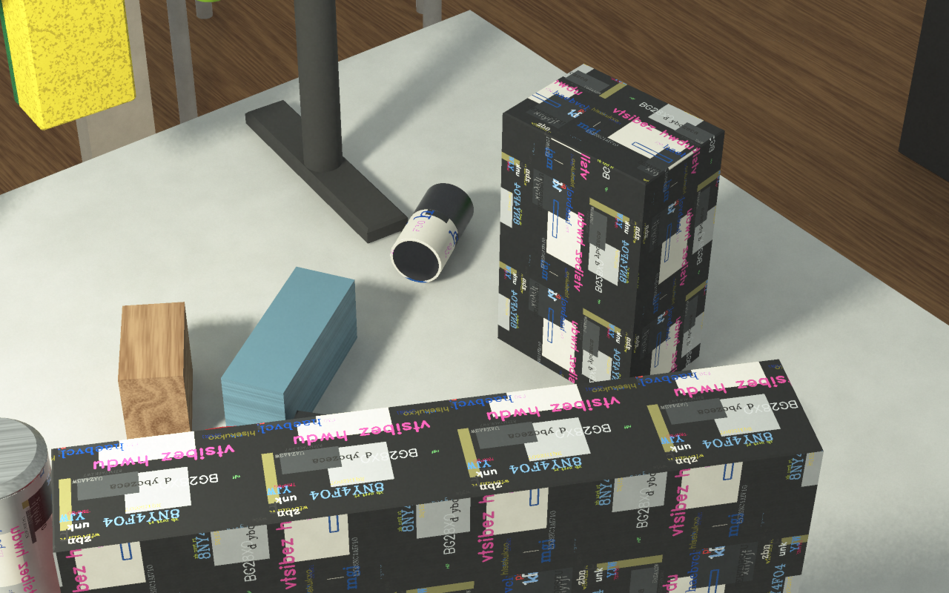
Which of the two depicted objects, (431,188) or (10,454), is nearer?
(10,454)

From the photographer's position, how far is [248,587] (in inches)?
27.73

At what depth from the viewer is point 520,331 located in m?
1.048

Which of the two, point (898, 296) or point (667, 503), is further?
point (898, 296)

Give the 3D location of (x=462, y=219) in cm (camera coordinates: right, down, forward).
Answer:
(-0.8, -4.7, 112.0)

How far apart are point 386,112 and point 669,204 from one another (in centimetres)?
35.6

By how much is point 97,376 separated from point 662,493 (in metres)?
0.436

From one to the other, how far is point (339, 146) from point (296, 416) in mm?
252

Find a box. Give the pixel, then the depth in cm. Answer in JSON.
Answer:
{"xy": [605, 228], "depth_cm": 95.4}

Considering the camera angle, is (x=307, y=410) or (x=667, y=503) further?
(x=307, y=410)

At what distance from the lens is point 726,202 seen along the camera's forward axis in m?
1.174

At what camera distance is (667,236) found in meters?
0.959

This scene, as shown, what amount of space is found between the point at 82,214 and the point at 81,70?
0.144 m

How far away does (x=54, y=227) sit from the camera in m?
1.148

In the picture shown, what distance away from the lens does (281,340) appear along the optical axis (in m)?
0.998

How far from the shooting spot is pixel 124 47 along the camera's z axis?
1049 millimetres

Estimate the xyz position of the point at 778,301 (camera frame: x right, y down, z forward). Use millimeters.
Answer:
(183, 3, 1097)

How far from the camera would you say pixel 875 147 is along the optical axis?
9.341 feet
